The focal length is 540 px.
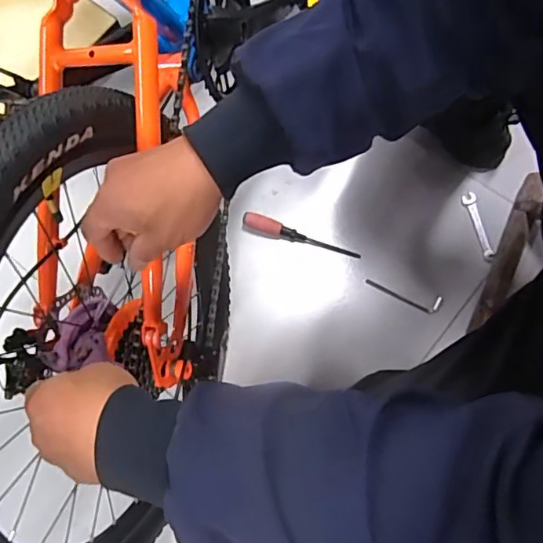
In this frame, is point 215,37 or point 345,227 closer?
point 215,37

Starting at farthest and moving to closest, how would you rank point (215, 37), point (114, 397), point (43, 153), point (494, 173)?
point (494, 173) > point (215, 37) > point (43, 153) > point (114, 397)

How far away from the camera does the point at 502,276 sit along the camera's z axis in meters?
0.863

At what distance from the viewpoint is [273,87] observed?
37.1cm

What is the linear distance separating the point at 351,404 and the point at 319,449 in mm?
35

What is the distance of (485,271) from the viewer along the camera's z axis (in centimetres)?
88.7

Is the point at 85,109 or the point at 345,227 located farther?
the point at 345,227

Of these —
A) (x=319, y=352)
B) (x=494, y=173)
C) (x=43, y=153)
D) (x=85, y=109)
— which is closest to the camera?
(x=43, y=153)

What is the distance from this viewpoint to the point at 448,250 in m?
0.903

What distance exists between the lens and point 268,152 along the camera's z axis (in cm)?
40.2

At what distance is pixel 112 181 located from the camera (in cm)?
41.4

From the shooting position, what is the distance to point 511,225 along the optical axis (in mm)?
882

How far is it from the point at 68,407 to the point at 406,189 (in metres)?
0.704

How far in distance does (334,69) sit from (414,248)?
1.872ft

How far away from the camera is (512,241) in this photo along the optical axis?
87.5cm

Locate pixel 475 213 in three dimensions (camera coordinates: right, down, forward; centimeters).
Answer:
(33.5, -9.4, 92.7)

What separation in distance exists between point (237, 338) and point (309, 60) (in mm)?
543

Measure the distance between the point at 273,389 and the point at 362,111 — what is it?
0.205 metres

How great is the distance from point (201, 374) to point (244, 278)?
11.58 inches

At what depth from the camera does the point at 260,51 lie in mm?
392

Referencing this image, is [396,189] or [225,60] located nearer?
[225,60]

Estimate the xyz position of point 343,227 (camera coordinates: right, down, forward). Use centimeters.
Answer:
(11.7, -7.0, 90.9)

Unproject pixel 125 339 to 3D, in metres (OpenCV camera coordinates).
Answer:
(-0.151, 0.070, 0.541)
